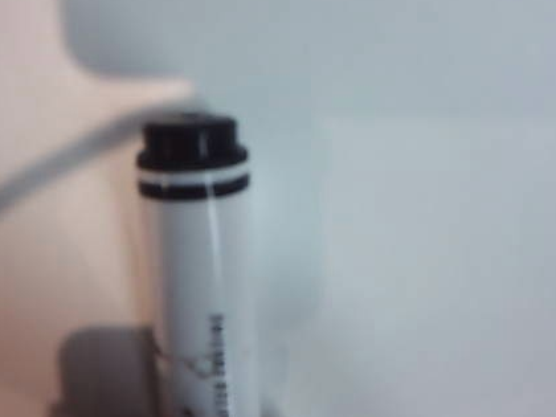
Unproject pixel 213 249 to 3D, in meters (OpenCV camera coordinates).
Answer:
(-0.008, 0.005, 0.075)

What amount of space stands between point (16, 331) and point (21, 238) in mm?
16

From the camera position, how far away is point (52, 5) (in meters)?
0.08

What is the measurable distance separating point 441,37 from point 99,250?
6.0cm

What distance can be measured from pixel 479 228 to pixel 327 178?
0.03 meters

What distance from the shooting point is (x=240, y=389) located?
0.269 ft

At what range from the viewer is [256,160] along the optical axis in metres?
0.09

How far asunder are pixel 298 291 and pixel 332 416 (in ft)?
0.08

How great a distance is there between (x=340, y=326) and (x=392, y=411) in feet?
0.06

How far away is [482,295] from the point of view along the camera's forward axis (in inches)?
3.84

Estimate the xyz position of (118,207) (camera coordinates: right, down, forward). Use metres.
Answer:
(-0.025, 0.000, 0.093)

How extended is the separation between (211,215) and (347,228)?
0.03m

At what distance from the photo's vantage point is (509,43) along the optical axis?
85 mm

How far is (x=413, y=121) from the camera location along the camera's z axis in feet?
0.29

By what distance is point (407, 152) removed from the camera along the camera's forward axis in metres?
0.09

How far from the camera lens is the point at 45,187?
0.09 m

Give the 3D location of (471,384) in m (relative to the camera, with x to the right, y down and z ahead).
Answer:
(0.033, 0.030, 0.103)

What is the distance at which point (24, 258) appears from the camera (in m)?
0.10
